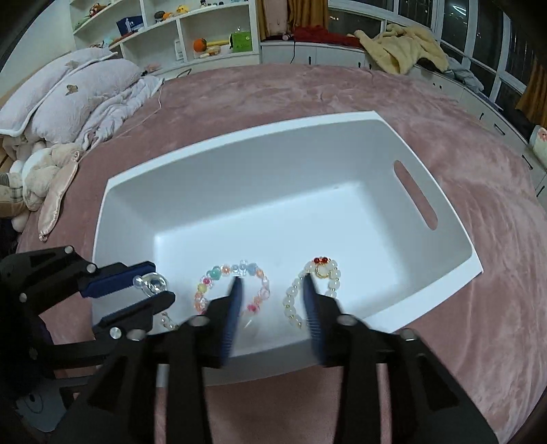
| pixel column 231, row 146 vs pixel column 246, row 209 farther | pixel column 246, row 209 |
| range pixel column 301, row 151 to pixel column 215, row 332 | 17.8cm |
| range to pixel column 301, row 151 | 19.7cm |
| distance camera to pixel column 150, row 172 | 16.6cm |
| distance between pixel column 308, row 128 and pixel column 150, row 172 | 15.2cm |
